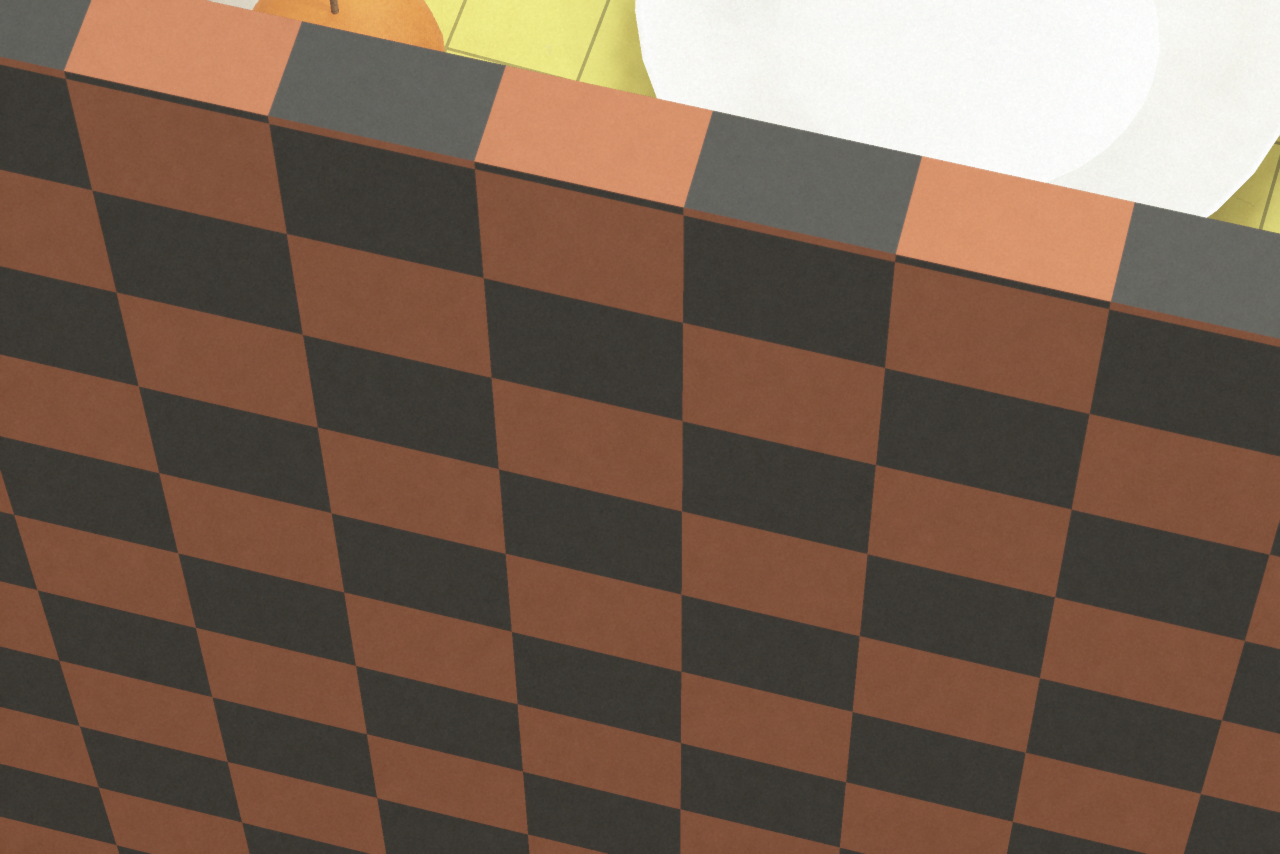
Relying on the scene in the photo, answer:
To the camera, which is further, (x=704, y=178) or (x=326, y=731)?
(x=326, y=731)

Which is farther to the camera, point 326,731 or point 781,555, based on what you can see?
point 326,731

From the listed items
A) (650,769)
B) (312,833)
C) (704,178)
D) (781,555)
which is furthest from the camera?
(312,833)

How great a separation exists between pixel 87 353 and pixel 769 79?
565 millimetres

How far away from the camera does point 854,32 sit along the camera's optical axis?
4.412ft

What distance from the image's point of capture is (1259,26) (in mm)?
1329

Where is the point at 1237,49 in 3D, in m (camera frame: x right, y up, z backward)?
(0.193, 0.122, -1.329)

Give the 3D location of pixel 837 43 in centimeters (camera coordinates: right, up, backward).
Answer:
(6.5, 12.5, -134.3)

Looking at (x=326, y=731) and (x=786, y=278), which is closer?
(x=786, y=278)

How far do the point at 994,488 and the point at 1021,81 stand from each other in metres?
0.601

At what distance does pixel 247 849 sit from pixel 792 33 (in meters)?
0.431

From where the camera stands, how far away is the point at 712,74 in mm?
1325

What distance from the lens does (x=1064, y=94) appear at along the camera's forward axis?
133.3cm

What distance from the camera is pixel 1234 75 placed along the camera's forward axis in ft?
4.343

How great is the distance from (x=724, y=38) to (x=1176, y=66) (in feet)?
0.483

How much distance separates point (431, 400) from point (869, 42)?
58.9 centimetres

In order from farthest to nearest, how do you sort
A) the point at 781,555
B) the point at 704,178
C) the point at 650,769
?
the point at 650,769, the point at 781,555, the point at 704,178

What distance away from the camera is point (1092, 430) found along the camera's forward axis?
722mm

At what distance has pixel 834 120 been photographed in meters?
1.329

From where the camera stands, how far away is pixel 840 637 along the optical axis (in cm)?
82.1

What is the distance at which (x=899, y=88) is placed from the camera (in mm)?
1334

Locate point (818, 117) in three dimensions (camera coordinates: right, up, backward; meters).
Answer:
(0.058, 0.100, -1.329)

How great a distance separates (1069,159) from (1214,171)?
49 millimetres
